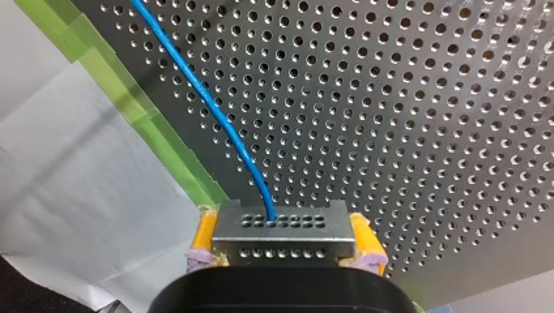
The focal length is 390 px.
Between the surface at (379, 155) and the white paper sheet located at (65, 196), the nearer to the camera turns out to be the surface at (379, 155).
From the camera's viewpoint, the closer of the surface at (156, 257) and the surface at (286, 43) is the surface at (286, 43).
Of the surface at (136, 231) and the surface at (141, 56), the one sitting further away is the surface at (136, 231).
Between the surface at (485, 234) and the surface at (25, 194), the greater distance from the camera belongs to the surface at (25, 194).
